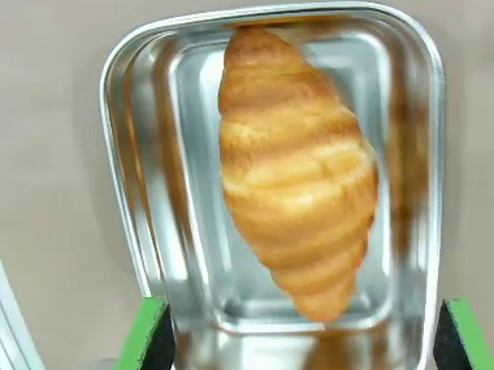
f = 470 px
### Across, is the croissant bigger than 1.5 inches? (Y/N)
Y

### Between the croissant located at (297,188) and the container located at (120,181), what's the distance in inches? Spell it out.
Three inches

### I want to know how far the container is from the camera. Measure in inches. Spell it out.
Seven inches

